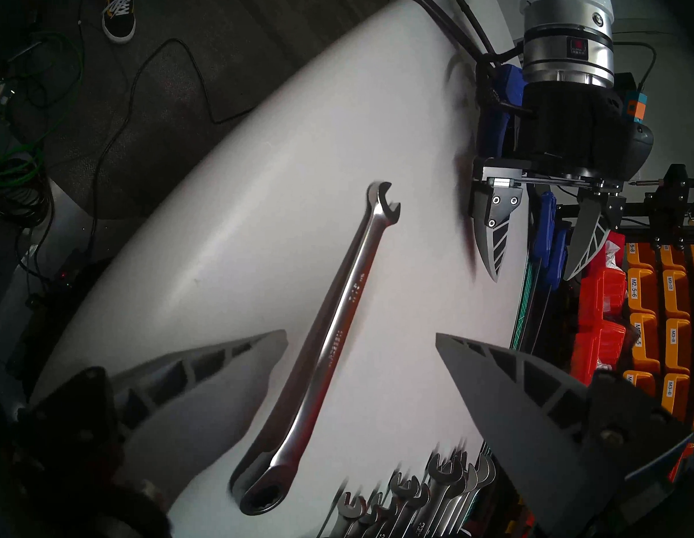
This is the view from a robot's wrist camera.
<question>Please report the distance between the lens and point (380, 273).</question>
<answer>156mm</answer>
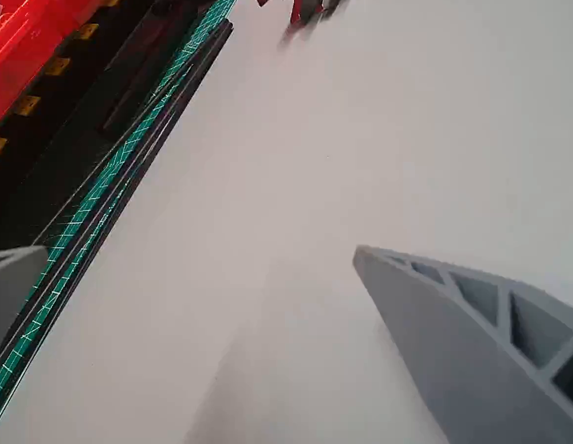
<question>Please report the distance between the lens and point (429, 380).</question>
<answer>95mm</answer>
